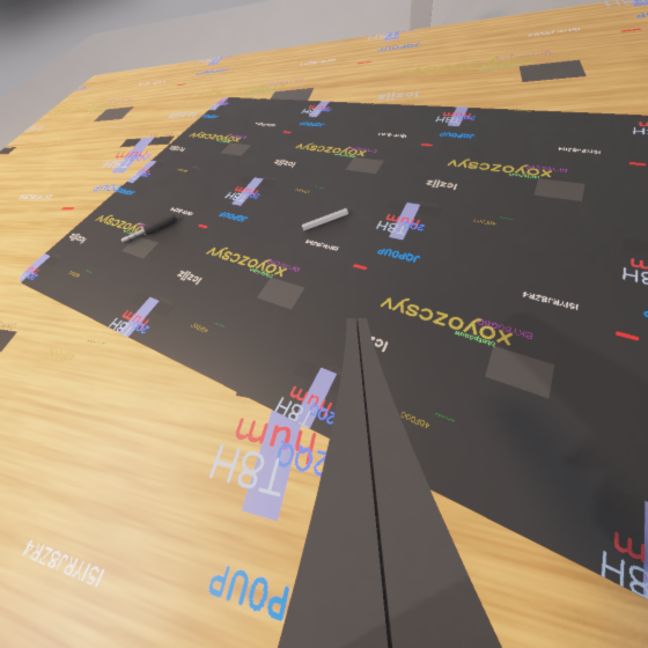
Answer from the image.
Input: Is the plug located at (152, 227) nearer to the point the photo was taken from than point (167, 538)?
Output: No
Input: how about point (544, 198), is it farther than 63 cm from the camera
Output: No
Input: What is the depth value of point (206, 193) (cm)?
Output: 39.5 cm
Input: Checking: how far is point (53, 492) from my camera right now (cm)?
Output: 22.7 cm
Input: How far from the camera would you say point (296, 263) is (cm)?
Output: 30.3 cm
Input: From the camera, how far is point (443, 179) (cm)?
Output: 32.9 cm
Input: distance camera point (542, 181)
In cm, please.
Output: 30.2 cm
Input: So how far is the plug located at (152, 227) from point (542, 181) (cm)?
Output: 43.0 cm
